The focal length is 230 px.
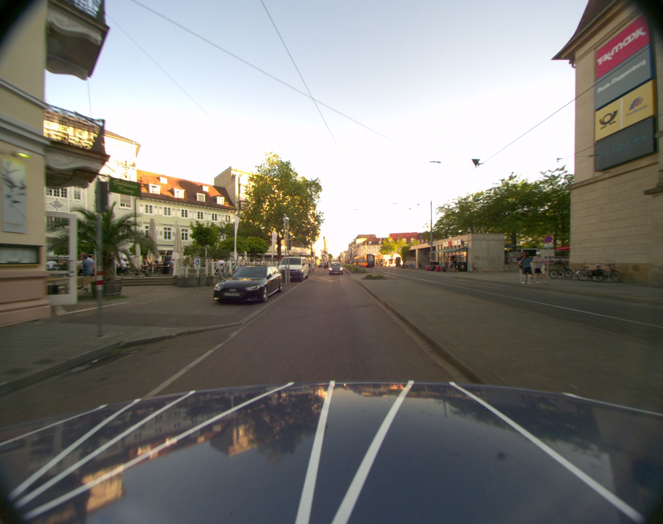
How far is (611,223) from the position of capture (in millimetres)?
14796

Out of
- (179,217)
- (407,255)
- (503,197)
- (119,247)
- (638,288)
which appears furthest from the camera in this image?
(407,255)

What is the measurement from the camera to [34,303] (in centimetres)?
569

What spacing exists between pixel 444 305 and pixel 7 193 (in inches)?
452

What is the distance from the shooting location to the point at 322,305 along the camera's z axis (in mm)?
9042

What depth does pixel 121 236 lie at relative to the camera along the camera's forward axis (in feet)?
34.6

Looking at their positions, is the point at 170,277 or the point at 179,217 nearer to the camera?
the point at 170,277

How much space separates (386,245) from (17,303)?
257 ft

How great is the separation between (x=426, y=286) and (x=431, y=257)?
2574 cm

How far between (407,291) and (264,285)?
6.50 m

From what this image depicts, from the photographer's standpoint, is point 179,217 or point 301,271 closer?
point 301,271

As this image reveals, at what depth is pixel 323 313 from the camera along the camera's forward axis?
7.60 metres

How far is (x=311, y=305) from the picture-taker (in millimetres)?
8981

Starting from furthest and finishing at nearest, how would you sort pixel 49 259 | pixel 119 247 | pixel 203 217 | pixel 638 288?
pixel 203 217
pixel 638 288
pixel 119 247
pixel 49 259

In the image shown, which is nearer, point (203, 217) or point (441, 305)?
point (441, 305)

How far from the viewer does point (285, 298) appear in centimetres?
1092

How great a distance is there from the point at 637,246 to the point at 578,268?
3.48 meters

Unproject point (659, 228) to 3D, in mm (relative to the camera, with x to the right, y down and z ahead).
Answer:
(16208, -1772, 11570)

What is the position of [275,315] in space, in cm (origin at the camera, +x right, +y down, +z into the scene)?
(-185, 164, 748)

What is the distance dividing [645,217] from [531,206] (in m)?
19.9

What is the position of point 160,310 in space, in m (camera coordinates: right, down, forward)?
(-5.80, 1.55, 7.83)

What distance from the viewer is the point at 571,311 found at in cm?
694

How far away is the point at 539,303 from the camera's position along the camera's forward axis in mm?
8375
